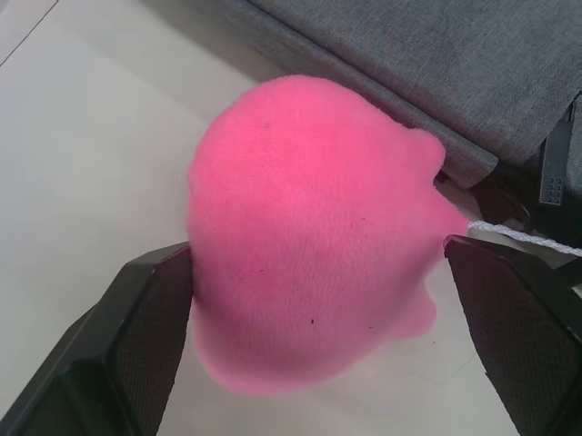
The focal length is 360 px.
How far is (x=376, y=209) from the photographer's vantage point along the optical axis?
88 millimetres

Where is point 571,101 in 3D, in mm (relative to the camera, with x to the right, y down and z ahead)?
(89, -37, 112)

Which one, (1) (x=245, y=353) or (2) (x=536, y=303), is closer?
(2) (x=536, y=303)

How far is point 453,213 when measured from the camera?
0.341ft

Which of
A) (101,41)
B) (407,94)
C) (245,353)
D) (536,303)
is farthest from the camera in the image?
(101,41)

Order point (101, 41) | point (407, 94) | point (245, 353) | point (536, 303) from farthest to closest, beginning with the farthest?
point (101, 41)
point (407, 94)
point (245, 353)
point (536, 303)

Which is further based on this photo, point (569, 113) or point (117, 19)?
point (117, 19)

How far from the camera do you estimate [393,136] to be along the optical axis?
99 mm

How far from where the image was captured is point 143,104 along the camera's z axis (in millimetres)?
165

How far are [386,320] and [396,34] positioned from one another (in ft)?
0.32

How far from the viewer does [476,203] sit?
0.14 meters

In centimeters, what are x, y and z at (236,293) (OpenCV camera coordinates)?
(-1.3, 1.9, 8.5)

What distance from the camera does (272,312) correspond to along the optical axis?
85mm

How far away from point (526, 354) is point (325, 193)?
0.05 meters

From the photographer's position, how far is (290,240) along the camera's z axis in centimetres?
8.2

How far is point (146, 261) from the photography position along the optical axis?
0.08 meters

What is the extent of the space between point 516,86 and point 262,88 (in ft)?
0.28

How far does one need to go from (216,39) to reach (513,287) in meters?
0.17

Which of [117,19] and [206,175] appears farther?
[117,19]

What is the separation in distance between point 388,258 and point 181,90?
0.13 metres

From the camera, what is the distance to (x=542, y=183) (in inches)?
4.48

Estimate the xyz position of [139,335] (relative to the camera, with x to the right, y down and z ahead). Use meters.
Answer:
(-0.028, 0.022, 0.064)
